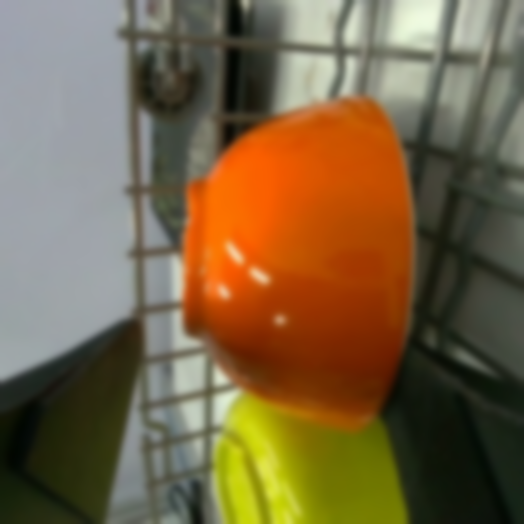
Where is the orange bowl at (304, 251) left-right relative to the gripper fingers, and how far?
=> 1.3 cm right, approximately.
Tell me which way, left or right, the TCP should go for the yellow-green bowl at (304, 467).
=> Right!
